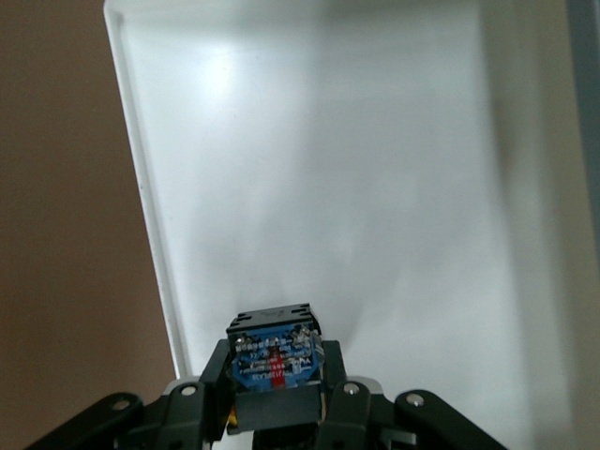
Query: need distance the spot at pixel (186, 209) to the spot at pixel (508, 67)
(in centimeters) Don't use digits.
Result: twenty-two centimetres
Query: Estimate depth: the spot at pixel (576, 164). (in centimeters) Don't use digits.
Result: twenty-one centimetres
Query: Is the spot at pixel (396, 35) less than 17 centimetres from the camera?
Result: no
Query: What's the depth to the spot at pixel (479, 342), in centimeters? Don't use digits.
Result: twenty-three centimetres
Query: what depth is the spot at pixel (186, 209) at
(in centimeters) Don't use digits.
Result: twenty-two centimetres
